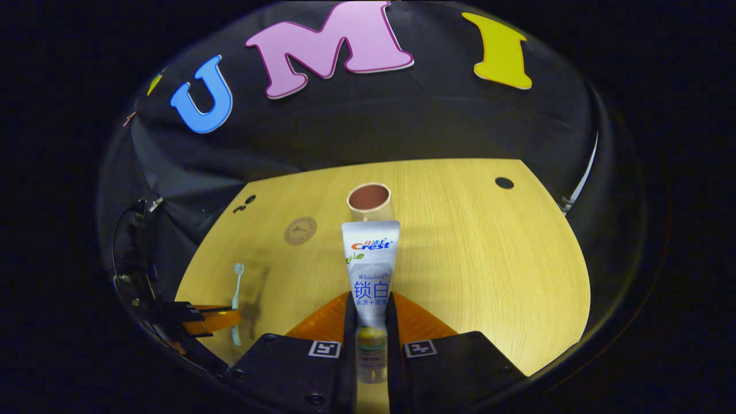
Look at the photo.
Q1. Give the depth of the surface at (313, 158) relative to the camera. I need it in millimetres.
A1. roughly 575 millimetres

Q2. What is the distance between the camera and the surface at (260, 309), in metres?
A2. roughly 0.287 metres

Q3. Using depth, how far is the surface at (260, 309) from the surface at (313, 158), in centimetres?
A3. roughly 51.9 centimetres

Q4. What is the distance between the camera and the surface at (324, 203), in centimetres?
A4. roughly 50.2 centimetres

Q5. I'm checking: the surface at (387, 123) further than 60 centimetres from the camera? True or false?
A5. false

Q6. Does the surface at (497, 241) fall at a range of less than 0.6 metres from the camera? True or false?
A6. true

